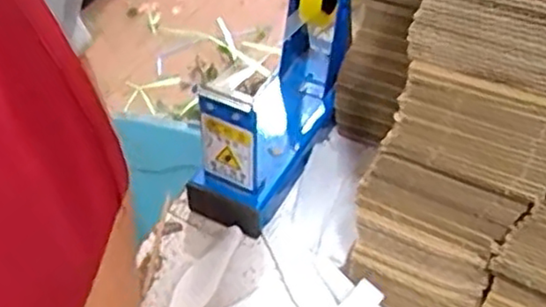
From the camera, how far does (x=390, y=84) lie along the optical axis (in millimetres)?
533

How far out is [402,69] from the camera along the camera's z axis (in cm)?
52.0

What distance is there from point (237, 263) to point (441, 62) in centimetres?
24.5

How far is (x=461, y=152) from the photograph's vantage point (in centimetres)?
33.6

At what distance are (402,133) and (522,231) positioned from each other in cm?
7.7

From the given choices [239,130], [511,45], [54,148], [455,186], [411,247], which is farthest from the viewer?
[239,130]

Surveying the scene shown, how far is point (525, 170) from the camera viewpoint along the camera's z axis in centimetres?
32.4

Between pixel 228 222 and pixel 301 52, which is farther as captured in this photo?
pixel 301 52

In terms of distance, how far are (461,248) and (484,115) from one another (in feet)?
0.31

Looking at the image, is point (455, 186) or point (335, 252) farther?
point (335, 252)

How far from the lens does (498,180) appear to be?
13.10 inches

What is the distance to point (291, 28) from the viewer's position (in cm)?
54.8

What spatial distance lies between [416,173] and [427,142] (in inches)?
1.02

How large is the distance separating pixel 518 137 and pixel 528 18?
0.201 ft

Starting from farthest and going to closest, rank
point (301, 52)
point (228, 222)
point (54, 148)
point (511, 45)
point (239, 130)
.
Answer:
point (301, 52), point (228, 222), point (239, 130), point (511, 45), point (54, 148)

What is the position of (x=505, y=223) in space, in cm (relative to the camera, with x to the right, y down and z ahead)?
(11.8, 3.5, 35.5)

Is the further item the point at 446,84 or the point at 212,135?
the point at 212,135

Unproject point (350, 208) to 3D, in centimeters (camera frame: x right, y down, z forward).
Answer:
(5.7, 4.0, 51.2)

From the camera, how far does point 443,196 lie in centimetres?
36.5

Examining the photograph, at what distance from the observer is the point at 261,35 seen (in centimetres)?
231.8

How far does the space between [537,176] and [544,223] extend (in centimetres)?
2.8

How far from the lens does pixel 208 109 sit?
0.46 m

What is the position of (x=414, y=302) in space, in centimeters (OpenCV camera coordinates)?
(8.7, 9.1, 43.4)
